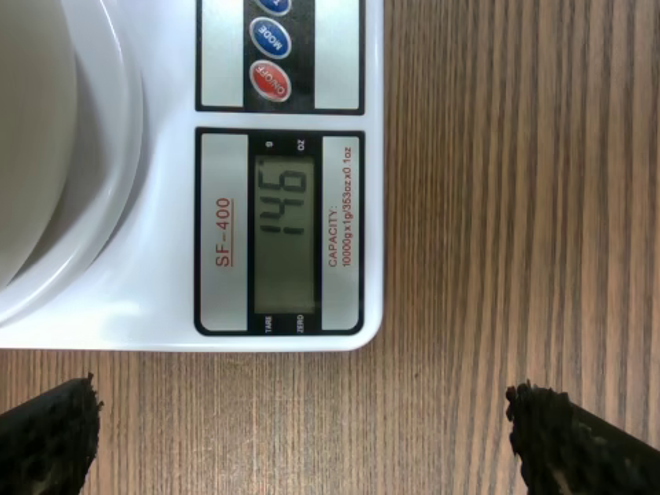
The overall length of the display works out to 5.1 cm.
The distance between the camera and the display comes out to 14.7 cm.
Measured across, the display comes to 1.9 cm.
The scale appears at a camera distance of 14.6 cm.
